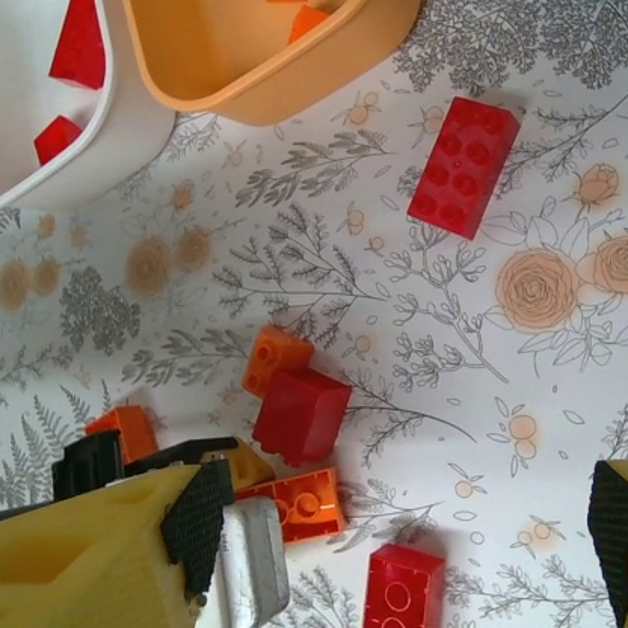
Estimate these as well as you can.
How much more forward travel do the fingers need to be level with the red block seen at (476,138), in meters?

0.21 meters

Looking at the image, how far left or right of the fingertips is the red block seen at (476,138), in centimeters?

Right: 4 centimeters

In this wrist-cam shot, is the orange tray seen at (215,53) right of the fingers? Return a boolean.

False

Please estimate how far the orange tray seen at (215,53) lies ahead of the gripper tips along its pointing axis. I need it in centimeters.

34 centimeters

